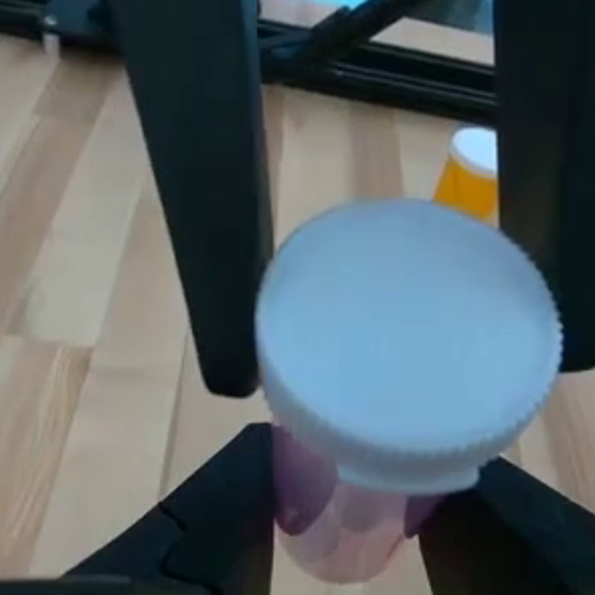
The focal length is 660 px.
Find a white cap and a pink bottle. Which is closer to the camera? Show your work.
White cap: pixel (407, 347), depth ≈ 5.5 cm
Pink bottle: pixel (338, 519), depth ≈ 8.2 cm
Depths: 5.5 < 8.2
Closer to the camera: white cap
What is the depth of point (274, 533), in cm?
9.5
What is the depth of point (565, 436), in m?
0.348
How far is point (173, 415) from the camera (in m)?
0.312
